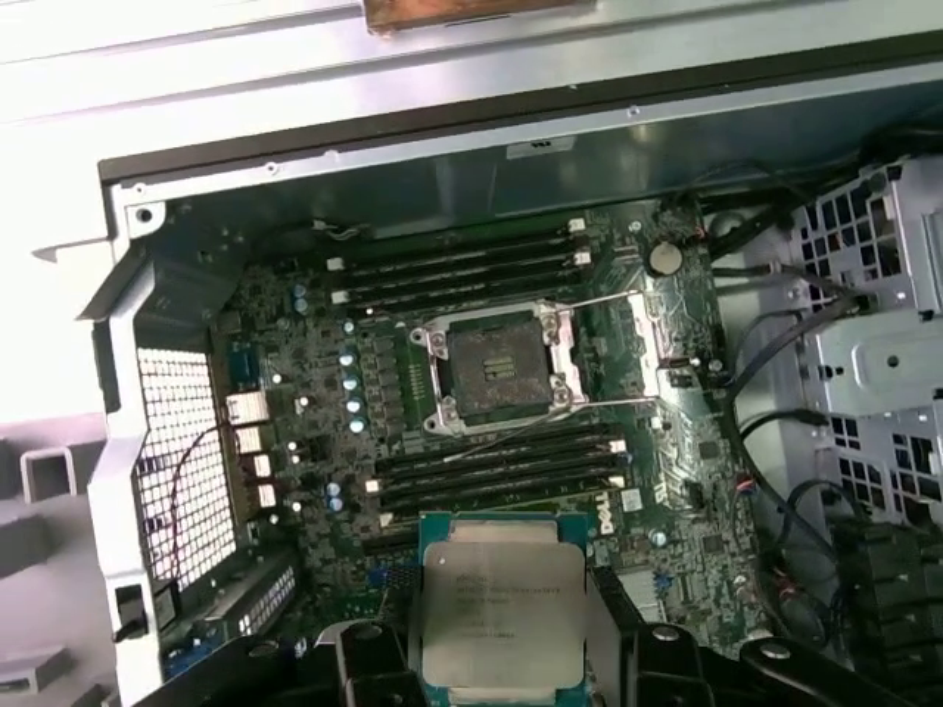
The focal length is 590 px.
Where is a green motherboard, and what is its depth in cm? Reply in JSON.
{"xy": [519, 364], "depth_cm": 36.3}
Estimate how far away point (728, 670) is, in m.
0.108
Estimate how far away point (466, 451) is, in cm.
36.3
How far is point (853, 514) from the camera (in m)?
0.358
